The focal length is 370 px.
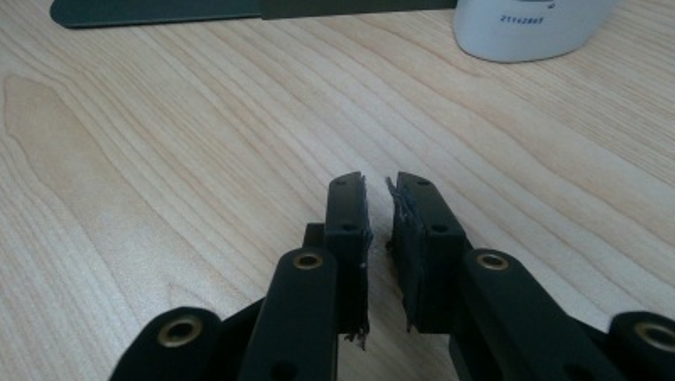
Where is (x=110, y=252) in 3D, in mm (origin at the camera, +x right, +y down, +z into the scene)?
(-72, 20, 117)

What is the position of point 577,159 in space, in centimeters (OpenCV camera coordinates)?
(8.0, -1.0, 12.0)

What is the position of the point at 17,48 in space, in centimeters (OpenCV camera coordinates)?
(-14.3, -6.4, 16.5)

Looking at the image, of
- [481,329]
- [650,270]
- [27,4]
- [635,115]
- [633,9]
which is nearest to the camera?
[481,329]

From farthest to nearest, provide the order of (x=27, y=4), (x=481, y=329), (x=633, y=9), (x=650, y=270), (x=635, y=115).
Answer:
1. (x=27, y=4)
2. (x=633, y=9)
3. (x=635, y=115)
4. (x=650, y=270)
5. (x=481, y=329)

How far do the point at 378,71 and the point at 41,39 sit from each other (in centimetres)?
15.4

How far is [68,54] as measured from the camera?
161 mm

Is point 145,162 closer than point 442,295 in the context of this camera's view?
No

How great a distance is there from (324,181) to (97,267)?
0.08 metres

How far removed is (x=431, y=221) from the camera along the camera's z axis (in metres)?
0.07

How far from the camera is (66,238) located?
12.1 centimetres

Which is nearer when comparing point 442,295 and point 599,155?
point 442,295

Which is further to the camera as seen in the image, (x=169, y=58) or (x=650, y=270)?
(x=169, y=58)

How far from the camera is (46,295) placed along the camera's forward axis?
0.368ft

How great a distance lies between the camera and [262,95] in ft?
0.47

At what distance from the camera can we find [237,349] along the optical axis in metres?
0.06

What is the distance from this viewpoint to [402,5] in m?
0.16

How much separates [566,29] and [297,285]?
0.13 m

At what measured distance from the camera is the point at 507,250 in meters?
0.11

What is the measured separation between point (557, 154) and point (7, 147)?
200mm

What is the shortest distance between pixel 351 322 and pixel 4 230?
124mm

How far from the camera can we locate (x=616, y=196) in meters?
0.11

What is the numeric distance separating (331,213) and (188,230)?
0.06m
